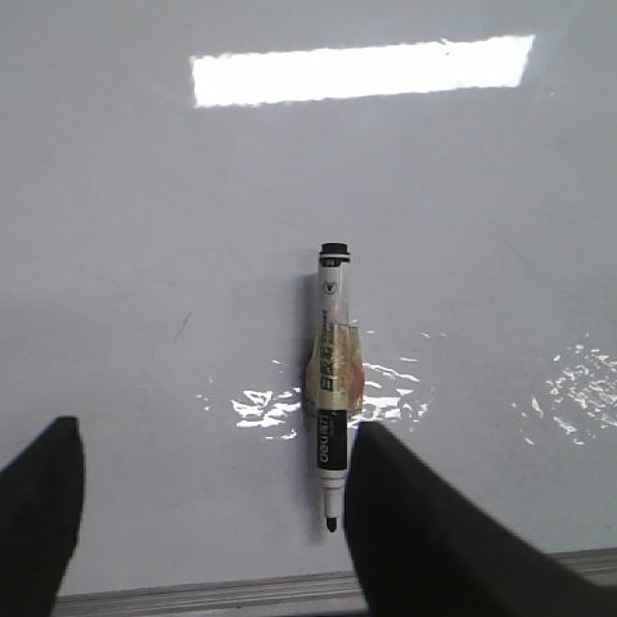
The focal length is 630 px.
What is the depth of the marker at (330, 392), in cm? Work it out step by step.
Actual size ~ 12.6 cm
Edges: (323, 504), (340, 243)
Apparent size = sqrt((340 - 323)**2 + (504 - 243)**2) = 262 px
Distance = focal length * actual size / apparent size = 630 * 12.6 / 262 = 30.3 cm
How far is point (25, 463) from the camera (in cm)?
9.5
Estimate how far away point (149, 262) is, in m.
0.333
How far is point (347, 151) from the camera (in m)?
0.351
